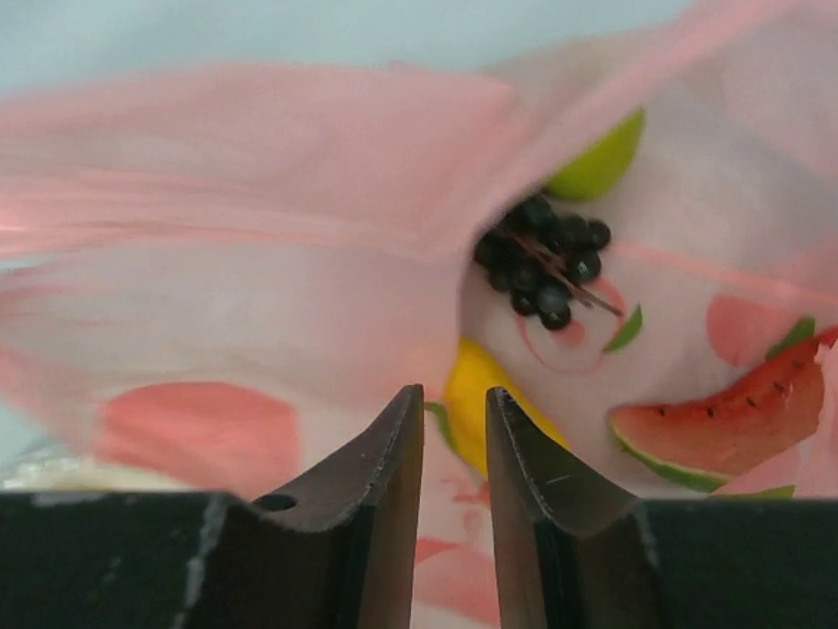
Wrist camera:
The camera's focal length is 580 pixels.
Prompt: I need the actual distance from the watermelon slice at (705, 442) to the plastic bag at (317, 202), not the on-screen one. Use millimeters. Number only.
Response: 265

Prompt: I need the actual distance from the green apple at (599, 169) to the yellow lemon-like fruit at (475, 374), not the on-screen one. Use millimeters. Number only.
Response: 135

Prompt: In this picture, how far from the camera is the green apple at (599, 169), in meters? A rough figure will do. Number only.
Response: 0.33

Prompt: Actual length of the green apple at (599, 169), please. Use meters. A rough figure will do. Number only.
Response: 0.06

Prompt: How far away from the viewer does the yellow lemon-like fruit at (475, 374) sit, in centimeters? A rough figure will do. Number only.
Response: 32

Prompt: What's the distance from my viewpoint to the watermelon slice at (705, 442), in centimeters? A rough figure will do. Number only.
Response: 31

